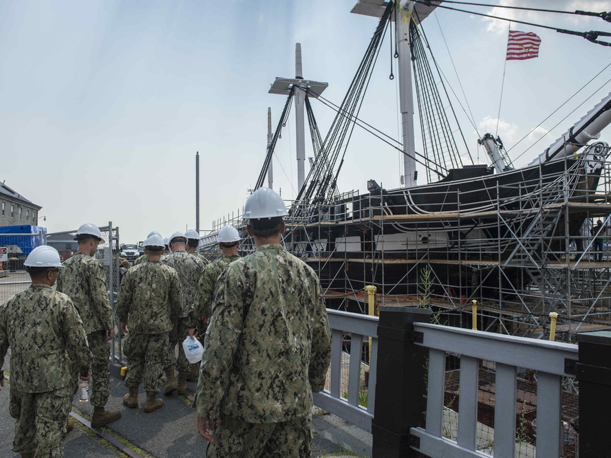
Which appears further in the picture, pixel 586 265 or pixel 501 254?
pixel 501 254

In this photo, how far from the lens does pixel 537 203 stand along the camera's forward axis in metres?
12.5

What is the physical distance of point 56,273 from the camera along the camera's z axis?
3626 mm

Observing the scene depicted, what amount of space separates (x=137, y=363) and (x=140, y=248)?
1944cm

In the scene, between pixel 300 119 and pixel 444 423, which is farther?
pixel 300 119

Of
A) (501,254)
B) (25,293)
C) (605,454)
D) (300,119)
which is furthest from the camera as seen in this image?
(300,119)

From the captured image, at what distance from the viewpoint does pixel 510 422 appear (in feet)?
8.28

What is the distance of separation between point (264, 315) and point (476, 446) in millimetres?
1721

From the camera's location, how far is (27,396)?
11.0ft

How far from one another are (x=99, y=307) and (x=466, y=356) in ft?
12.6

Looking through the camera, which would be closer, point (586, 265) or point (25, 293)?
point (25, 293)

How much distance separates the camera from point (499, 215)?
1242cm

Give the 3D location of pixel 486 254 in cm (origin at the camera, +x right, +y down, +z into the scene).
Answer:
(636, 91, 1475)

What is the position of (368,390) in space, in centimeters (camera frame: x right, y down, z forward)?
(53, 136, 354)

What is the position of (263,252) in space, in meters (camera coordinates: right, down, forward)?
(-0.24, 0.14, 2.41)

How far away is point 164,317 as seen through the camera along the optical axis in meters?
5.09

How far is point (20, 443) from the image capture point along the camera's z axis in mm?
3381

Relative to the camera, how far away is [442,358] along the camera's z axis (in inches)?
117

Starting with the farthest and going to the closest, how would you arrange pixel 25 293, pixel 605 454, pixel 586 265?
pixel 586 265
pixel 25 293
pixel 605 454

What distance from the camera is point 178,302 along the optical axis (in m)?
5.28

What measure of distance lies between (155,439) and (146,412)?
77 cm

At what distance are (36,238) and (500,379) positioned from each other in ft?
37.8

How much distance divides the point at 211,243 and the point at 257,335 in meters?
25.9
